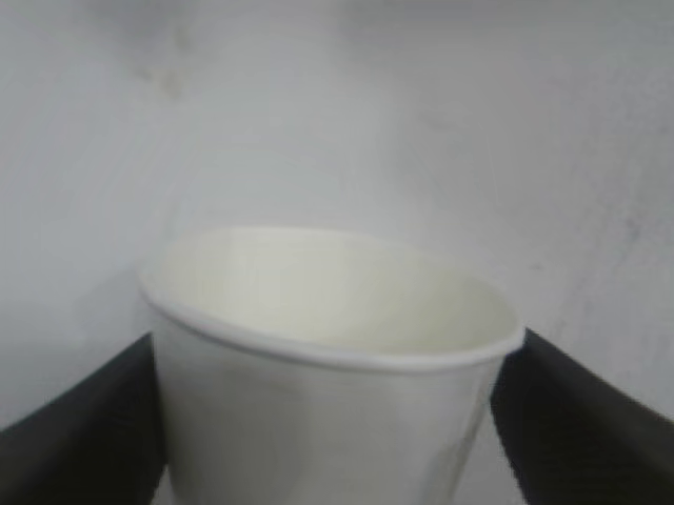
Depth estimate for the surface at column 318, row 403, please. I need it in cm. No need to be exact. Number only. 8
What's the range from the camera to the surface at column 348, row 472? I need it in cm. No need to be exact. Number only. 8
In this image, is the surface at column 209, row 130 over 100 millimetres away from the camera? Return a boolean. true
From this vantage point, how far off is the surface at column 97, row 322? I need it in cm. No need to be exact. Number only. 14
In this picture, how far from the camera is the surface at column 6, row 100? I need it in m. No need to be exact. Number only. 0.13
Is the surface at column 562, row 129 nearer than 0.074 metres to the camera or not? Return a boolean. false
